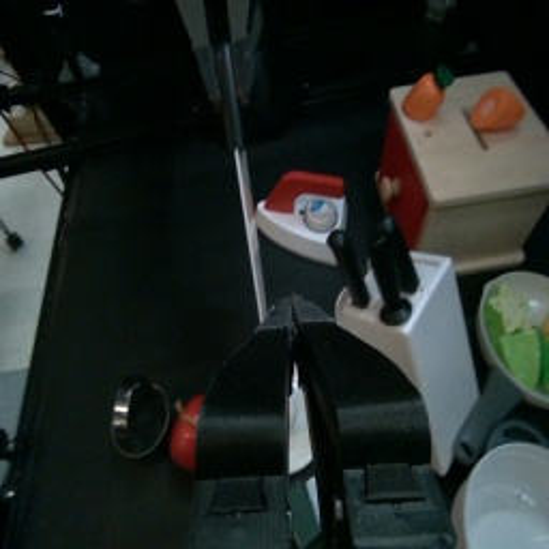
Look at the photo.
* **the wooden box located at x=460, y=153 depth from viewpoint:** 37.0 centimeters
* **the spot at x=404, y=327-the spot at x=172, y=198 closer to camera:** the spot at x=404, y=327
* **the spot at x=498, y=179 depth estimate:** 35.0 centimeters
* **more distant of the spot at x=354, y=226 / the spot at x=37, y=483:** the spot at x=354, y=226
